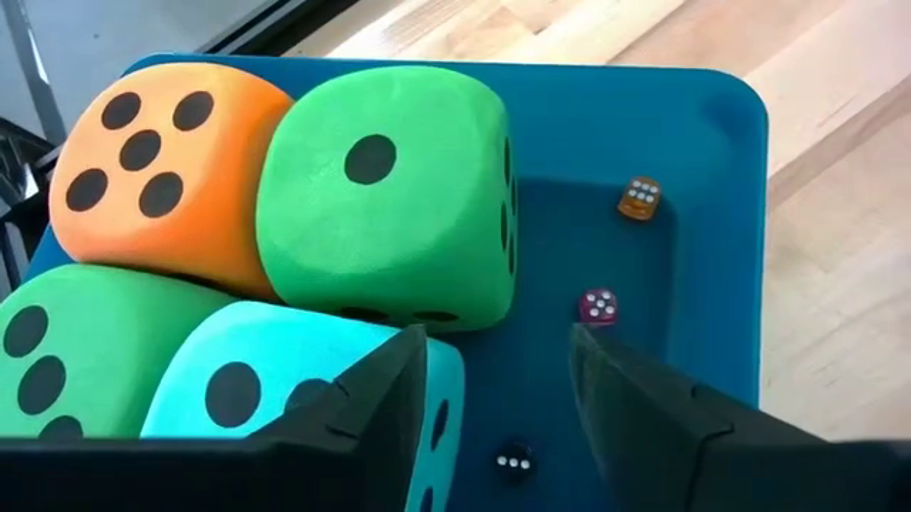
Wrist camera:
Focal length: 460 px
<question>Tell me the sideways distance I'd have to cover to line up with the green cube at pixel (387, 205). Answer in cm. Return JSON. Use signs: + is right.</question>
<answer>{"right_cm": -3.1}</answer>
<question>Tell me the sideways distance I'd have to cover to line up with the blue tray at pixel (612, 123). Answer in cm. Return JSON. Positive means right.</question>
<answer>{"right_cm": 4.8}</answer>
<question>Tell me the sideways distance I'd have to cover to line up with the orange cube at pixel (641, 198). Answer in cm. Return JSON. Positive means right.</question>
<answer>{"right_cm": 6.6}</answer>
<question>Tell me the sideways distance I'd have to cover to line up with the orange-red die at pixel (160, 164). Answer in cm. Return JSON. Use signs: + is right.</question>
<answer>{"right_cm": -11.4}</answer>
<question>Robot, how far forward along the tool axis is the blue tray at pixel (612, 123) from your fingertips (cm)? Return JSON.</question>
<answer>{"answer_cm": 8.5}</answer>
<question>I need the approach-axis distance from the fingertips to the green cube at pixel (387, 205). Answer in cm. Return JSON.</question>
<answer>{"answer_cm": 3.8}</answer>
